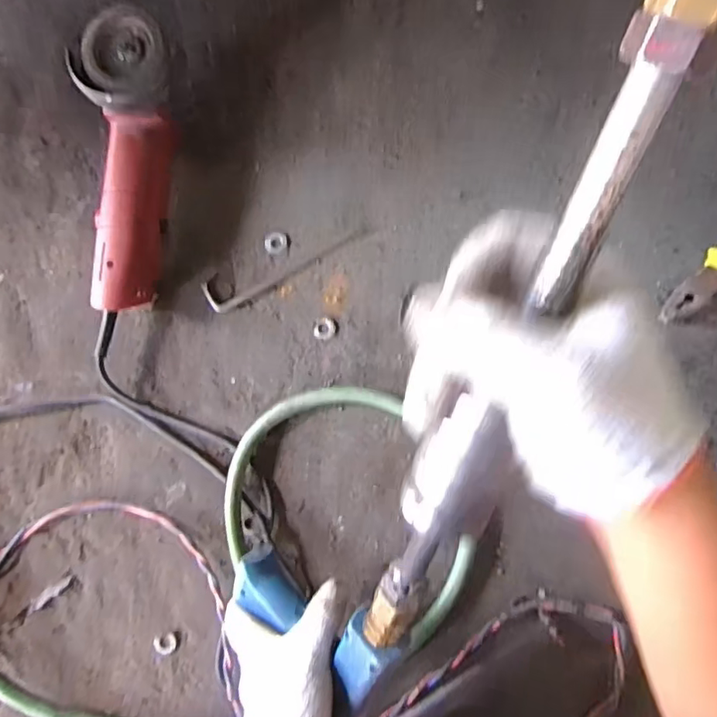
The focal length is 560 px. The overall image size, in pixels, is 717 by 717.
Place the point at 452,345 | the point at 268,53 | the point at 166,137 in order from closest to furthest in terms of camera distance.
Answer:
the point at 452,345
the point at 166,137
the point at 268,53

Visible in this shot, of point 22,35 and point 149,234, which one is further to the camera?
point 22,35

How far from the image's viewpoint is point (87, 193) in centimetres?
62.1

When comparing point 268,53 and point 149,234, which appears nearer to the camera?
point 149,234

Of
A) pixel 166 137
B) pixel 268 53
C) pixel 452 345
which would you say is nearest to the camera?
pixel 452 345

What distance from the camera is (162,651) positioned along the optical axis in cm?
57.1

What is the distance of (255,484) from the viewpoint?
0.57 m

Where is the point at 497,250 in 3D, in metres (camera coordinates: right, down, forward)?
(0.056, -0.044, 0.229)

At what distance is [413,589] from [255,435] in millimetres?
273

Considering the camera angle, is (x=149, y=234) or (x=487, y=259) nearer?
(x=487, y=259)

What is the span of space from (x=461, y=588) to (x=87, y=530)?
38.5cm

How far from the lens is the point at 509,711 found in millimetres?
541

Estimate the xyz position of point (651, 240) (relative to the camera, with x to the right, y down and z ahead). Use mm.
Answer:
(296, -119, 569)

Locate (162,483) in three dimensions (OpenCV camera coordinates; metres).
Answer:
(-0.204, 0.130, 0.586)

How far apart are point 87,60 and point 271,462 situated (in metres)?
0.42

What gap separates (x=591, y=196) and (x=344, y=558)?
46.1cm

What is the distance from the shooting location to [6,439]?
60.0cm

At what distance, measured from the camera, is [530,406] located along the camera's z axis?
21.1 cm

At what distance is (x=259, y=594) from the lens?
1.542 ft

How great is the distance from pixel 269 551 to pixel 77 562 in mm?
243

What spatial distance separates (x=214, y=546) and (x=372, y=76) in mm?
522

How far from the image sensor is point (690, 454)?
213 millimetres

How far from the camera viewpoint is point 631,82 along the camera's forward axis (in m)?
0.17
